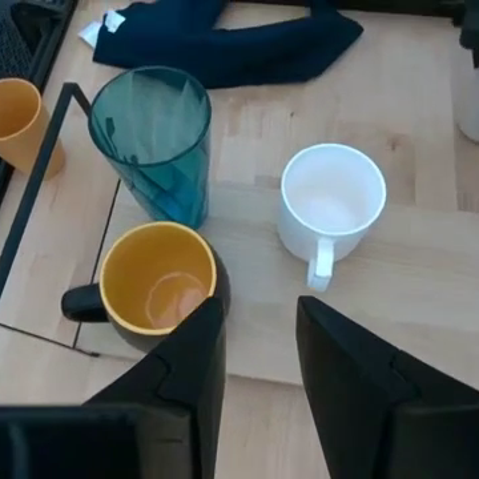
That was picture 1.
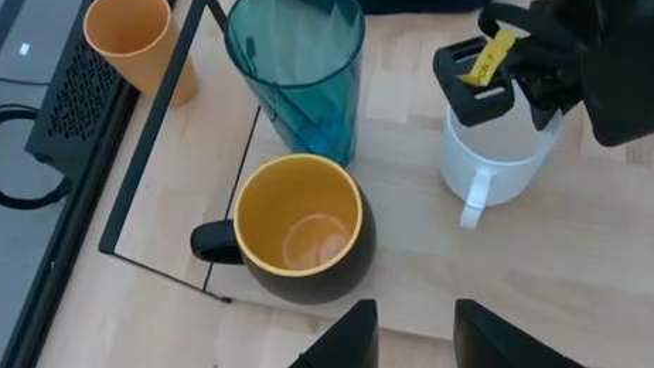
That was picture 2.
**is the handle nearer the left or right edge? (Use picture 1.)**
left

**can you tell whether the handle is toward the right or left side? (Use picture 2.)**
left

